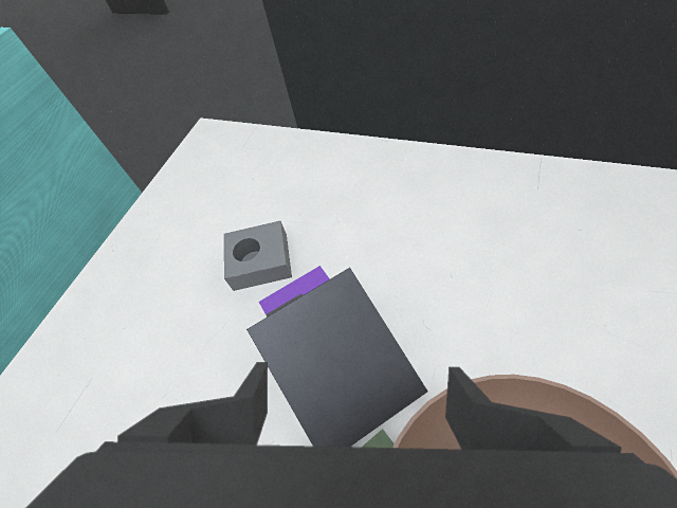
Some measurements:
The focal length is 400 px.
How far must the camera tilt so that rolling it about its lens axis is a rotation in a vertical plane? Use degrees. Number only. 55
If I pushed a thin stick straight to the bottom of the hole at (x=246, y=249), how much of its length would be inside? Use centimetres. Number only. 2.6
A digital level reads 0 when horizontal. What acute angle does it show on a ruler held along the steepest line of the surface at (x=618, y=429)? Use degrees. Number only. 70
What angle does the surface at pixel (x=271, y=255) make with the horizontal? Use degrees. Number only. 0
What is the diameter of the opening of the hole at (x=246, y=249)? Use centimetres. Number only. 3.0
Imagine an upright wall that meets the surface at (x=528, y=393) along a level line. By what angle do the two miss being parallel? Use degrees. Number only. 27
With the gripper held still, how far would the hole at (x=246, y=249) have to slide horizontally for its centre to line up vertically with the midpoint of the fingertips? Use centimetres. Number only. 24.2
